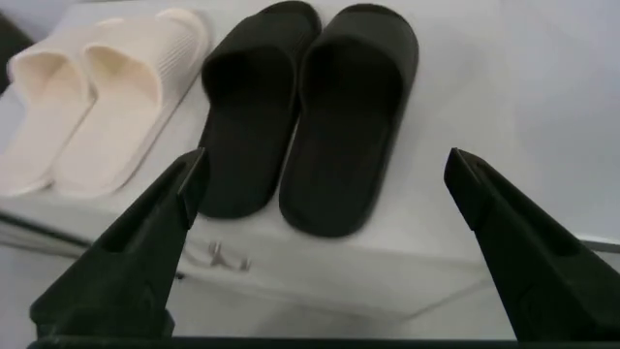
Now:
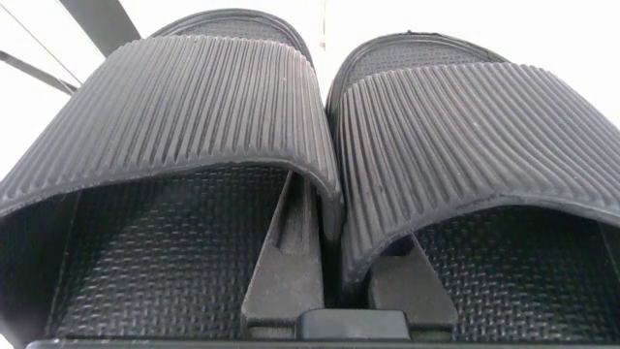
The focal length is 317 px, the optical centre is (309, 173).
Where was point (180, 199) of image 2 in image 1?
out of view
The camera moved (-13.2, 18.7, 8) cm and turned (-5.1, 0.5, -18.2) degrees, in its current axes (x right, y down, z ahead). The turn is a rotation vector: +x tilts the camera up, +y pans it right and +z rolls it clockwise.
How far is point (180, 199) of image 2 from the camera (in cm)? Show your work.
In image 1: out of view, so can't triangulate
Estimated depth ≈ 9.9 cm
